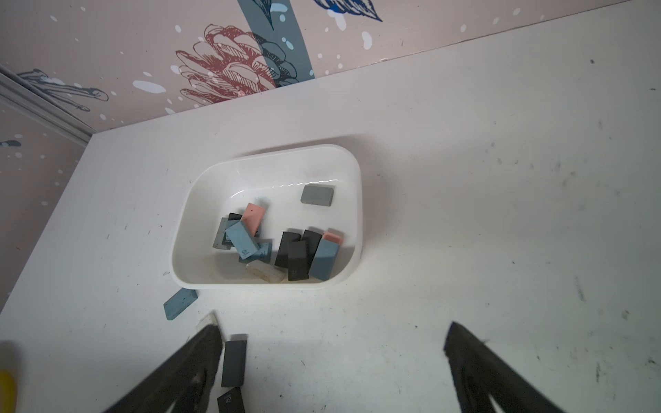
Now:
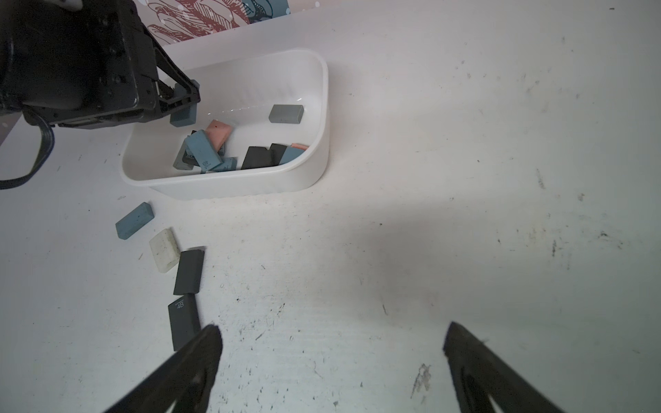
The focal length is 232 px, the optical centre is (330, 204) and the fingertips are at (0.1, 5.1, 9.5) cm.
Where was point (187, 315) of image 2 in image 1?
[235, 409]
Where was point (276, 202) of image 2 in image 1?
[311, 292]
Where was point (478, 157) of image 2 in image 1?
[512, 258]
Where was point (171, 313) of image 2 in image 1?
[220, 407]
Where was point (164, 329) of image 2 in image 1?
out of view
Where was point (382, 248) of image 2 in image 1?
[418, 354]
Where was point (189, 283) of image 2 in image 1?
[234, 375]
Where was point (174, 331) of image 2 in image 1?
out of view
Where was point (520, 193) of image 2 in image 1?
[559, 305]
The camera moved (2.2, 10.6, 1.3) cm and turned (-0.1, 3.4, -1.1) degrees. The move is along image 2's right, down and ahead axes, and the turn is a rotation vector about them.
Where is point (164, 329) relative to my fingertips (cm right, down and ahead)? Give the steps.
Same point in image 1: out of view, so can't triangulate
Depth by eye: about 24.7 cm
Right of the camera: about -17.8 cm
Down from the camera: about 12.4 cm
From the fingertips = (right, down, depth) - fingertips = (-17.8, 12.4, 24.7) - (0.1, 5.1, 9.5) = (-17.9, 7.3, 15.2) cm
Between the fingers? no
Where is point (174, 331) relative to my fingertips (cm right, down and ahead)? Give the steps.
Same point in image 1: out of view, so can't triangulate
Depth by eye: about 23.3 cm
Right of the camera: about -15.8 cm
Down from the camera: about 11.9 cm
From the fingertips = (right, down, depth) - fingertips = (-15.8, 11.9, 23.3) - (0.1, 5.1, 9.5) = (-15.9, 6.8, 13.8) cm
Between the fingers? no
